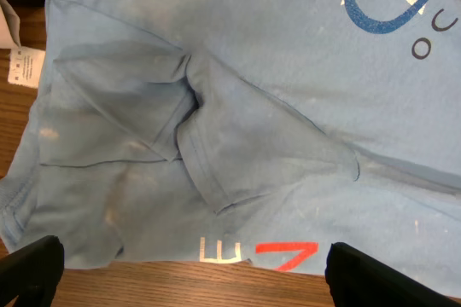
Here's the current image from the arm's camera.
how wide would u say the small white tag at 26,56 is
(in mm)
about 22 millimeters
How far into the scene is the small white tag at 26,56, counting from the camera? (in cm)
about 19.2 centimeters
